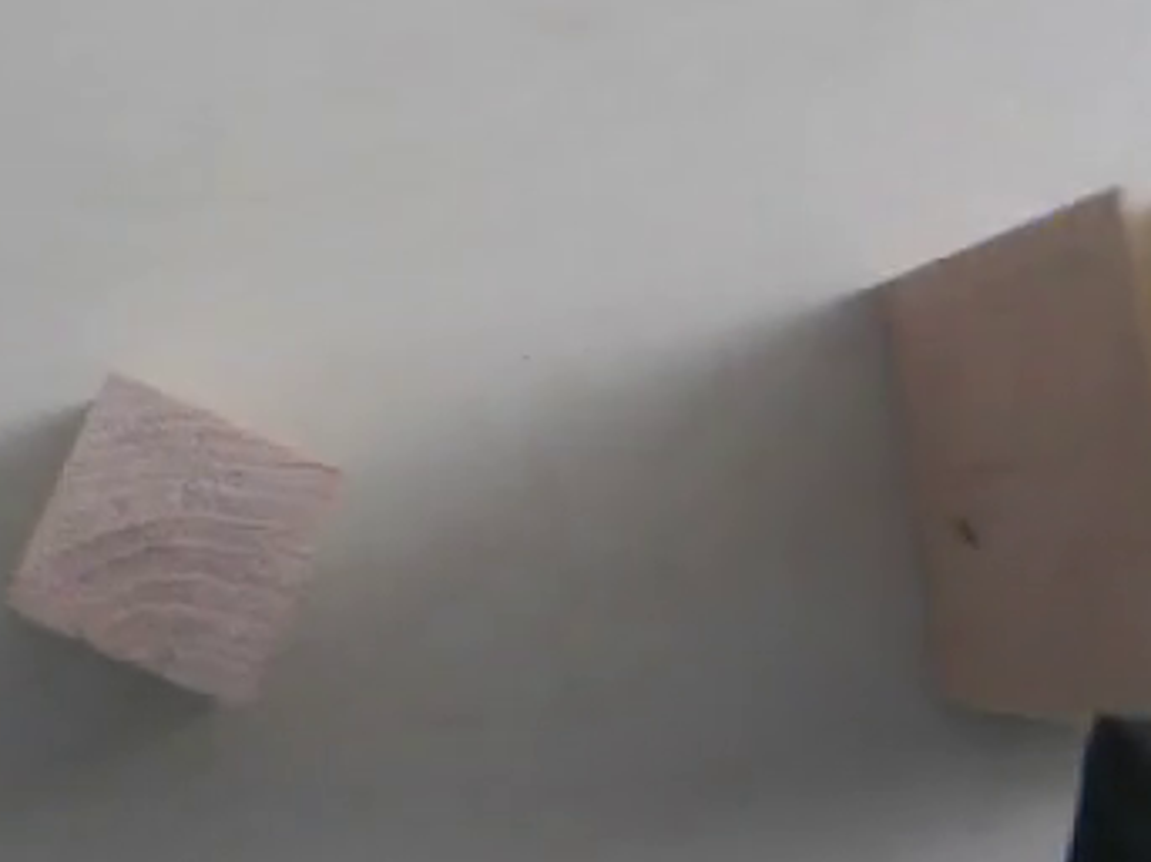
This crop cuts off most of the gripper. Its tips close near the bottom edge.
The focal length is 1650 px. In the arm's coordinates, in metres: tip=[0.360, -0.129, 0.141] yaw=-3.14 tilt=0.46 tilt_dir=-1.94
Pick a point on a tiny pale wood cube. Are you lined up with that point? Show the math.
Tiny pale wood cube: pixel (166, 561)
Spot straight below the gripper: (285, 666)
Offset right in the picture ≈ -0.017 m
Offset up in the picture ≈ 0.015 m
Picture right, in the arm's axes = (cos(yaw), sin(yaw)) = (cos(-3.14), sin(-3.14)) = (-1.000, -0.002)
Picture up, in the arm's axes = (-sin(yaw), cos(yaw)) = (0.002, -1.000)
Move = offset right × picture right + offset up × picture up = -0.017 × (-1.000, -0.002) + 0.015 × (0.002, -1.000) = (0.017, -0.015) m
Target = tip + move = (0.360, -0.129) + (0.017, -0.015) = (0.377, -0.144) m
Length of the move = √(0.017² + (-0.015)²) = 0.023 m
Lined up (within 0.02 m)? 0.023 ≥ 0.02, so no
